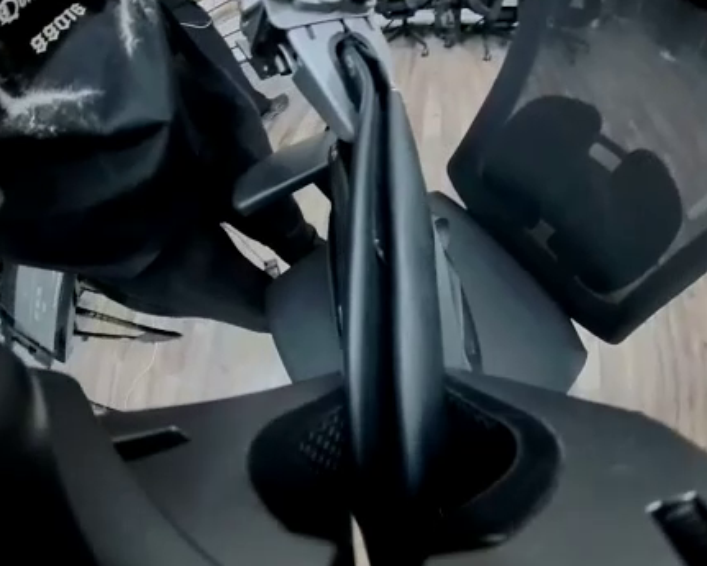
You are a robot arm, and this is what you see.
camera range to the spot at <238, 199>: 0.347 m
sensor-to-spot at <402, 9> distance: 1.083 m
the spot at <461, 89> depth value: 1.157 m
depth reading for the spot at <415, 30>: 1.545 m
